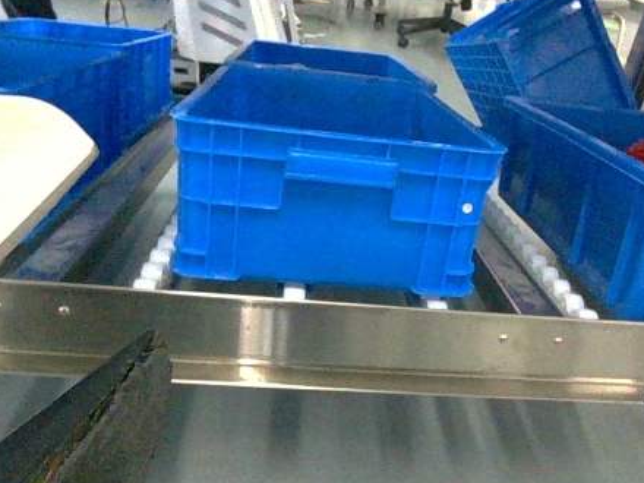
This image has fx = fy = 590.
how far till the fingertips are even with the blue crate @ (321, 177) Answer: 40.4 cm.
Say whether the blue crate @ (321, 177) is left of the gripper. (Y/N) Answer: Y.
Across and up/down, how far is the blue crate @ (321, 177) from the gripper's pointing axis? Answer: 4.7 cm to the left / 15.8 cm down.
